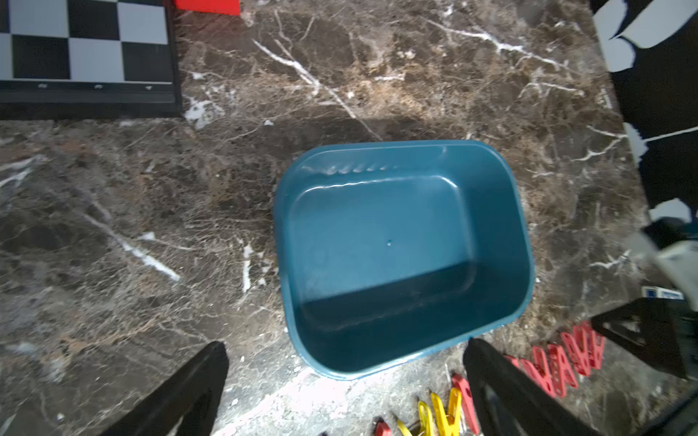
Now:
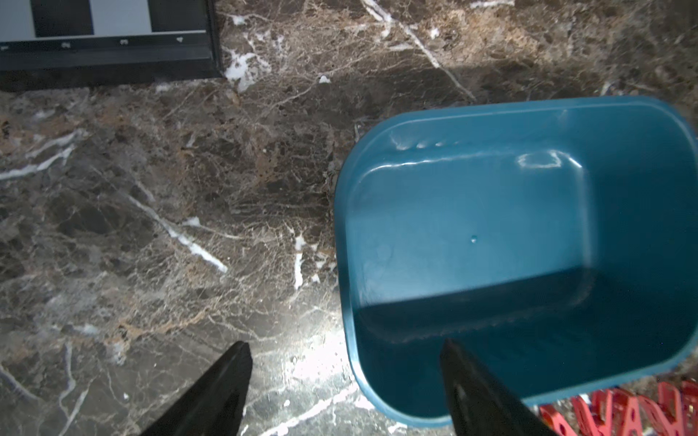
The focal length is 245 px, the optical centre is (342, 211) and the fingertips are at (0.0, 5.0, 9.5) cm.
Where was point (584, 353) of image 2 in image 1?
[471, 316]
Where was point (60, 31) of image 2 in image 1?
[38, 74]
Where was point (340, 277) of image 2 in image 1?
[283, 278]
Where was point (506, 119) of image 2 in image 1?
[403, 151]
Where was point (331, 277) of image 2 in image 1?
[275, 280]
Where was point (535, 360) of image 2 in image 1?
[436, 327]
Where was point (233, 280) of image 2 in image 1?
[184, 287]
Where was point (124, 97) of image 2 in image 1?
[88, 130]
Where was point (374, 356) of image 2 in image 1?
[316, 343]
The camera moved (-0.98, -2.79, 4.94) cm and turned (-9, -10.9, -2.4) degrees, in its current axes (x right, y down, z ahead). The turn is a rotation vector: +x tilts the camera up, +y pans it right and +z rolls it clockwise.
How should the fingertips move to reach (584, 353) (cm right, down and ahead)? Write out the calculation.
Match in image 1: (471, 316)
Lens distortion: small
Corrected for the turn = (471, 316) rotated by (9, 10.9, 2.4) degrees = (523, 289)
Disparity in y = 289 - 353 = -64 px
Pixels from centre = 289 - 211 = 78 px
Depth = (focal length * move down - pixels from centre * move ahead) / disparity = (245 * (-2.79) - 78 * 4.94) / (-64) = (-683.55 - 385.32) / (-64) = -1068.87 / (-64) = 16.7 cm
Right of the camera: about 16.6 cm
Down from the camera: about 9.1 cm
From the fingertips = (right, down, depth) - fingertips = (16.6, 9.1, 16.7) - (0.0, 5.0, 9.5) = (16.6, 4.1, 7.2) cm
Is that point where the fingertips would close? no
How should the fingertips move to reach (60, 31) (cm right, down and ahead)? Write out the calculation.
Match in image 1: (38, 74)
Lens distortion: small
Corrected for the turn = (38, 74) rotated by (9, 10.9, 2.4) degrees = (119, 40)
Disparity in x = 119 - 60 = 59 px
Pixels from centre = 119 - 342 = -223 px
Depth = (focal length * move right - pixels from centre * move ahead) / disparity = (245 * (-0.98) - (-223) * 4.94) / 59 = (-240.1 - (-1101.62)) / 59 = 861.52 / 59 = 14.6 cm
Right of the camera: about -16.9 cm
Down from the camera: about -10.2 cm
From the fingertips = (right, down, depth) - fingertips = (-16.9, -10.2, 14.6) - (0.0, 5.0, 9.5) = (-16.9, -15.2, 5.1) cm
Is that point where the fingertips would close? no
